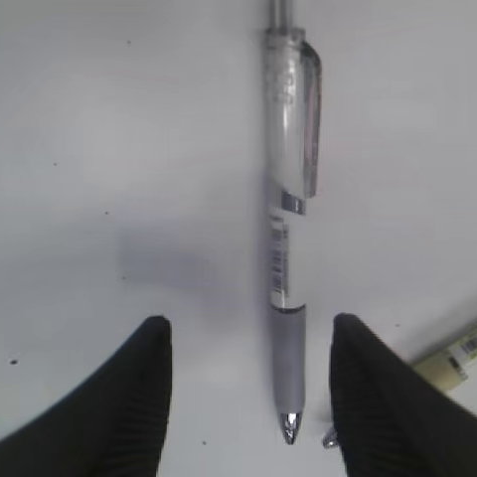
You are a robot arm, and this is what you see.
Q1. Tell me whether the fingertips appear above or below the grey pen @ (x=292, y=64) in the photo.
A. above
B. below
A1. B

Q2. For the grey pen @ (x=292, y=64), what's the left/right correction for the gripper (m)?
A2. Right: 0.011 m.

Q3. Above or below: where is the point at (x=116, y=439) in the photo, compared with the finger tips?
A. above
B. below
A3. B

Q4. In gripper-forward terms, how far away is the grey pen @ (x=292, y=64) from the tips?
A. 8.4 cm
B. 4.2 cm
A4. B

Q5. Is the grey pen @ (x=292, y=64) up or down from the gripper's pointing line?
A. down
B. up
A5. B

